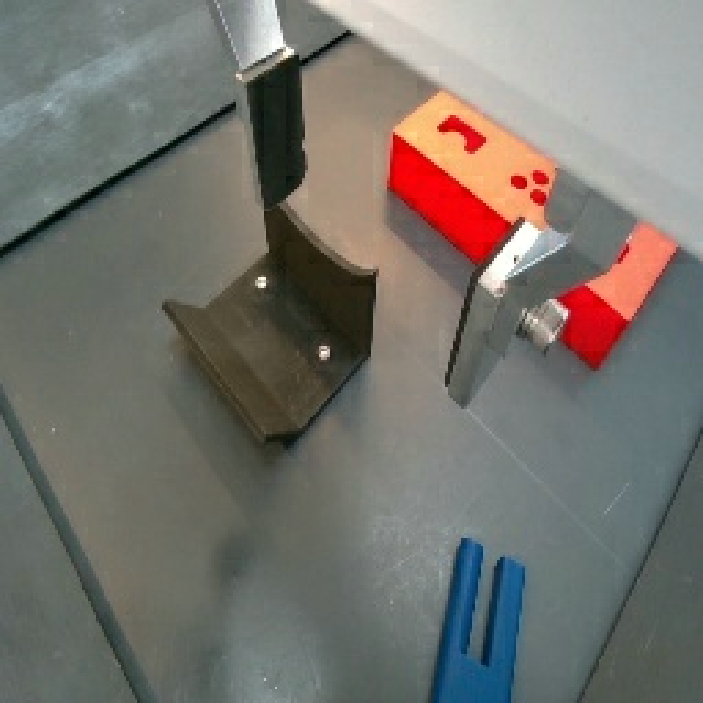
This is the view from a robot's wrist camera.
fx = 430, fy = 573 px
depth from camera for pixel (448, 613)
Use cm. Pixel (448, 613) has a depth from the camera of 25.4 centimeters.
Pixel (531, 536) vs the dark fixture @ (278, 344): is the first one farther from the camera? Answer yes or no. No.
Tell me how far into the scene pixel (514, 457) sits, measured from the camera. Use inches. From where the picture was taken, pixel (514, 457) is about 12.1 inches away.
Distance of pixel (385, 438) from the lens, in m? The z-distance from the camera to pixel (385, 438) is 0.313 meters.
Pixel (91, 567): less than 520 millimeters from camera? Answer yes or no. Yes.
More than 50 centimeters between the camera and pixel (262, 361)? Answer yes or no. No.
